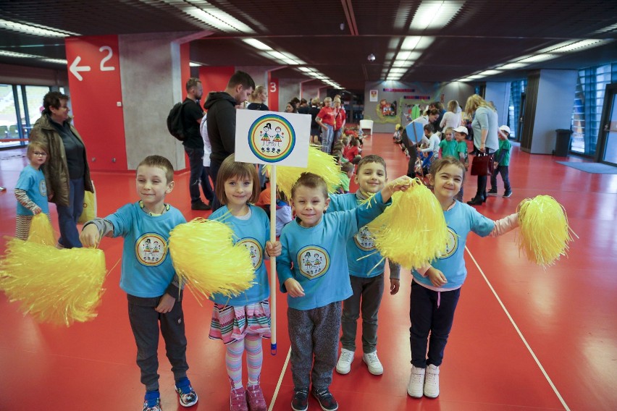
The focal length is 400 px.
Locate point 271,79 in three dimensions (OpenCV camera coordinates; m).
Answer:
(-1.66, -5.59, 17.89)

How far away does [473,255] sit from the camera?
4.20 metres

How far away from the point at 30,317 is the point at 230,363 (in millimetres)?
1895

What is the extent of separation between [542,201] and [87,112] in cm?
858

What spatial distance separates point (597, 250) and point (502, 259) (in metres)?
1.14

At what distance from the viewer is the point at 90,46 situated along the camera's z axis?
7.88m

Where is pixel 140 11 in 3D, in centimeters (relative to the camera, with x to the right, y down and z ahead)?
(-247, -285, 589)

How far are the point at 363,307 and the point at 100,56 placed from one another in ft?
26.0

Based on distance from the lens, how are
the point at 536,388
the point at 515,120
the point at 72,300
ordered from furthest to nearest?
1. the point at 515,120
2. the point at 536,388
3. the point at 72,300

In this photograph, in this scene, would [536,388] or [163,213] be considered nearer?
[163,213]

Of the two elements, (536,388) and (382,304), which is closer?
(536,388)

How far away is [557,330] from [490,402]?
1.06 m

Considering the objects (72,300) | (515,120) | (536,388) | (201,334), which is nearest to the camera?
(72,300)

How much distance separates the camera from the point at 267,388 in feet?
6.94

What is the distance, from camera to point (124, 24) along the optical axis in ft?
22.2

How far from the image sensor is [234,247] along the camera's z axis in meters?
1.67

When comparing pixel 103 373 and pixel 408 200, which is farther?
pixel 103 373

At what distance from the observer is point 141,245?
175 centimetres

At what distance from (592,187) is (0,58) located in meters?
15.9

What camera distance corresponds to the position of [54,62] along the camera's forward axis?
13.6 meters

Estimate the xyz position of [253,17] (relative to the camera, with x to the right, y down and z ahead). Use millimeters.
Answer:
(-904, -3077, 6555)

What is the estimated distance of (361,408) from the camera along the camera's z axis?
200 cm

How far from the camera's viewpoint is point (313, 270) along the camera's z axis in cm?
180
